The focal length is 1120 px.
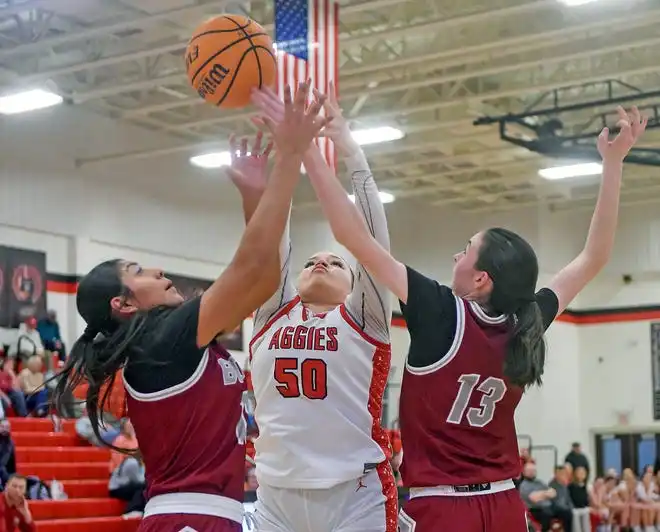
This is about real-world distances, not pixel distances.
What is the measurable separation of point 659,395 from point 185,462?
23.3m

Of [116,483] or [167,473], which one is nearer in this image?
[167,473]

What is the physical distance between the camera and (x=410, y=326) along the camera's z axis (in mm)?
3834

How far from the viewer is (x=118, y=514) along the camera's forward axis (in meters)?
14.0

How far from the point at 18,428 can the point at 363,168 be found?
12639 millimetres

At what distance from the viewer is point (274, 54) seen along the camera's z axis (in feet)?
14.1

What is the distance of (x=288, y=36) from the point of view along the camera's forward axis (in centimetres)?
1139

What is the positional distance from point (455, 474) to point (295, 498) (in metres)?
0.81

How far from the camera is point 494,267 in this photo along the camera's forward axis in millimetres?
3889

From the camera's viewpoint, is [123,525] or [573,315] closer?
[123,525]

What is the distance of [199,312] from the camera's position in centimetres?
341

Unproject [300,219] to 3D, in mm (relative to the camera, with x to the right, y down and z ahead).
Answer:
(-651, -1026, 24641)

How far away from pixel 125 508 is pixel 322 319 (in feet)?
33.3

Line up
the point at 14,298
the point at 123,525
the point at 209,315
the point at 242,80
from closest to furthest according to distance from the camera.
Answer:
the point at 209,315, the point at 242,80, the point at 123,525, the point at 14,298

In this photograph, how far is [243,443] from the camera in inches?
142

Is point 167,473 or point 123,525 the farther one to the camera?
point 123,525

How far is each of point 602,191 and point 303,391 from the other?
4.79ft

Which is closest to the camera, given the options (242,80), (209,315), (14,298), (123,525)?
(209,315)

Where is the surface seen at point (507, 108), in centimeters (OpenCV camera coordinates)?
(317, -282, 1995)

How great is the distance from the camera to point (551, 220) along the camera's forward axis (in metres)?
26.0

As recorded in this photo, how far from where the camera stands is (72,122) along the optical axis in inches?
787

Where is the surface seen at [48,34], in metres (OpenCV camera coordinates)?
(-4.16, -3.42, 16.48)

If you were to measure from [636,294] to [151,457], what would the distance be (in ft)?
78.7
